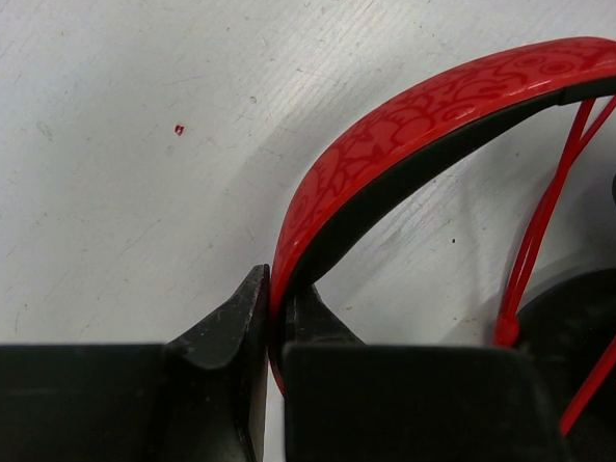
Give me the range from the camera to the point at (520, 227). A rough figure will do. 7in.
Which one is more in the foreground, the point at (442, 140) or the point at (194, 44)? The point at (442, 140).
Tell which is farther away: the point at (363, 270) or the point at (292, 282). The point at (363, 270).
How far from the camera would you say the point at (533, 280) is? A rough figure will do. 7in.
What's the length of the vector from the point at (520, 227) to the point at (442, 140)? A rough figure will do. 4in.
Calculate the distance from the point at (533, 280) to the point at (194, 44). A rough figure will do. 7in.
